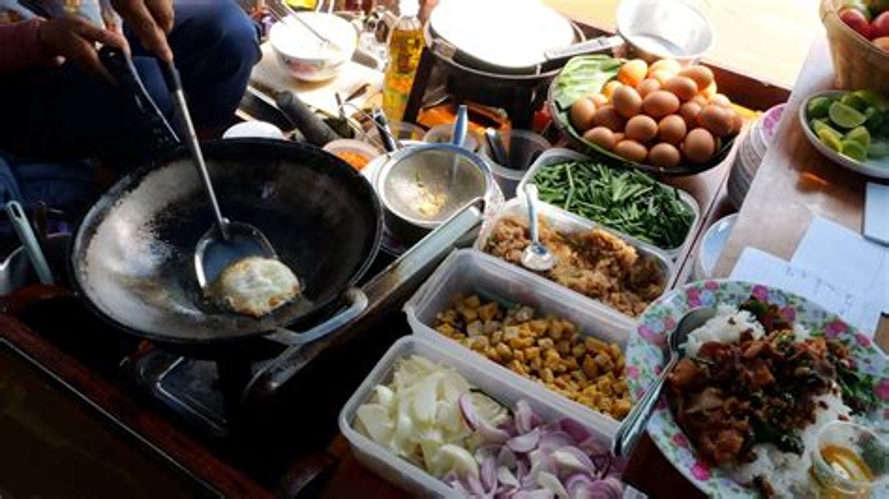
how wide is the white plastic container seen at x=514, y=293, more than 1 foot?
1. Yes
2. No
2
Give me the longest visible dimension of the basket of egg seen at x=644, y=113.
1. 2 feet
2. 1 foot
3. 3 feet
2
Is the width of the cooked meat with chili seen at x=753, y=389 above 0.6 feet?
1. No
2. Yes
1
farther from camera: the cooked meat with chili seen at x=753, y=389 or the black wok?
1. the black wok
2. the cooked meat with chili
1
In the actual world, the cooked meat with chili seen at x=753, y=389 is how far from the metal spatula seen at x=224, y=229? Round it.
2 feet.
